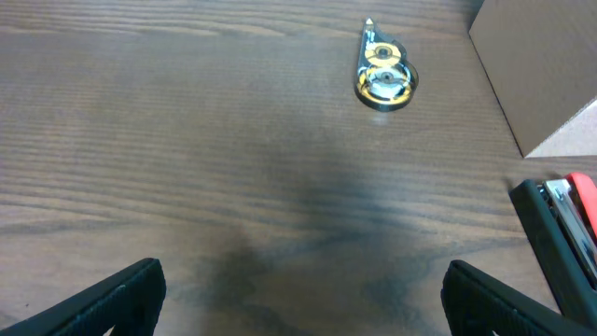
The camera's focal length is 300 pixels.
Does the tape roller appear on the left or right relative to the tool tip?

right

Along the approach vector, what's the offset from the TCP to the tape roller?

6.5 inches

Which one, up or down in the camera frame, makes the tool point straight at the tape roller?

up

